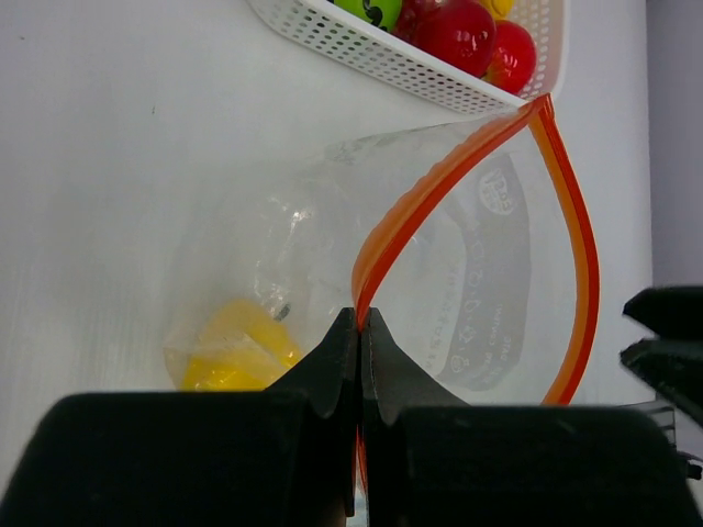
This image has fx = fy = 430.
[request] How far does the camera sit from the spot at pixel (137,320)? [mm]
[reply] Approx. 307 millimeters.
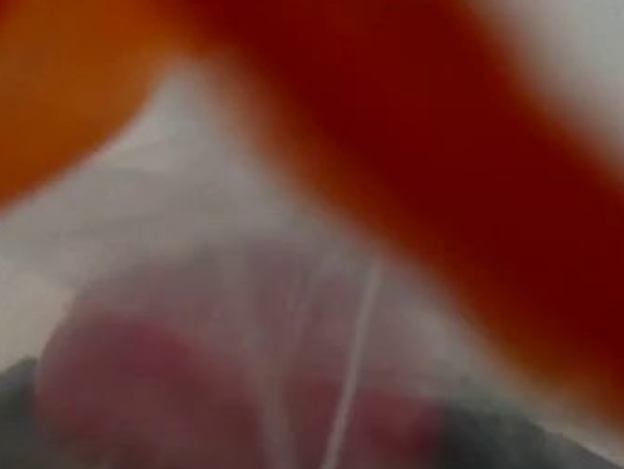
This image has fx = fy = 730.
[request] How far does the camera sit from the spot at pixel (584,34)? [mm]
[reply] Approx. 225 millimeters.
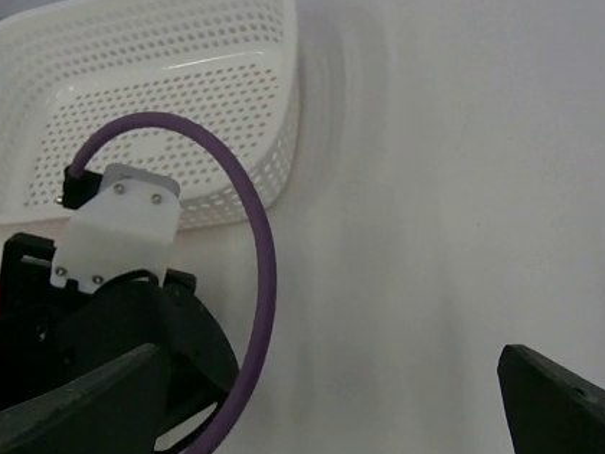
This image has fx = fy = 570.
[request] How far does the camera sit from the spot at pixel (591,397)? [mm]
[reply] Approx. 99 millimeters.
